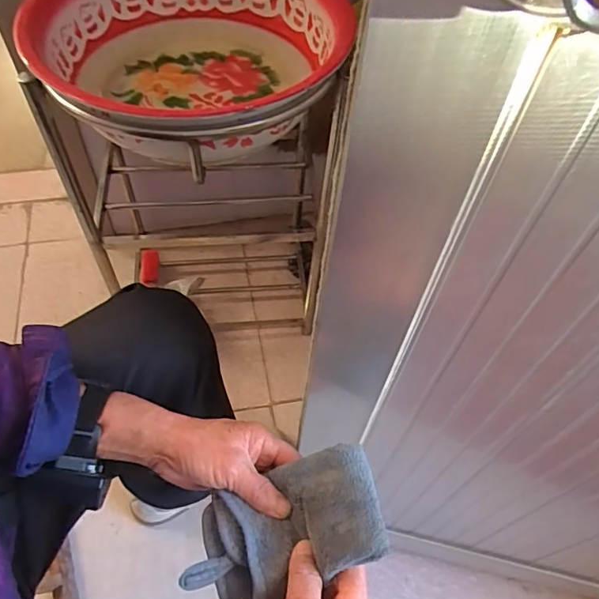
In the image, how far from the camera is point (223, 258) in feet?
3.81

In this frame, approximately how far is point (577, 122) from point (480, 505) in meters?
0.51

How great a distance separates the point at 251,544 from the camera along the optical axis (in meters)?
0.39

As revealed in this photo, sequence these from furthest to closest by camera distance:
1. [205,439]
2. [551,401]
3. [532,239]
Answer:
[205,439] > [551,401] > [532,239]

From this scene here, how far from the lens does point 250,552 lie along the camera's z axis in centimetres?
38.5

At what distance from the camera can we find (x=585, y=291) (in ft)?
0.94

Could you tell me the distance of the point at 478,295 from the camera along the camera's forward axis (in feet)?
1.02

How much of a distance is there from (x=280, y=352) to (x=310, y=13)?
0.62 meters

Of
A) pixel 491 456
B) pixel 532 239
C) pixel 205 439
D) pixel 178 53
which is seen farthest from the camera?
pixel 178 53

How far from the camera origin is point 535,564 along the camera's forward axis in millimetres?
735

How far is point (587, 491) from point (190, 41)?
0.75 m

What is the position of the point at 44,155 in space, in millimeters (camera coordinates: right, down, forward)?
(-685, -385, 1334)

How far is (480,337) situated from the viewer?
13.34 inches

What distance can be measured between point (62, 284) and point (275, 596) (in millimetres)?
1004

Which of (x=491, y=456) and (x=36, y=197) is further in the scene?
(x=36, y=197)

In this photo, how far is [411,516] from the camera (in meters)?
0.70

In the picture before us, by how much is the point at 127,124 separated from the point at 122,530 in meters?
0.66

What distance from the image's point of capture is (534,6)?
16.9 centimetres

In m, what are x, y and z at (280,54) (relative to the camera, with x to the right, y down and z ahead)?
(-0.027, -0.343, 0.717)

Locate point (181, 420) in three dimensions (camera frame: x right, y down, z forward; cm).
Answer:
(-10.6, 10.8, 44.1)

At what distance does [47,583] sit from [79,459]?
0.47 metres

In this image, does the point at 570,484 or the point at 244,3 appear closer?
the point at 570,484
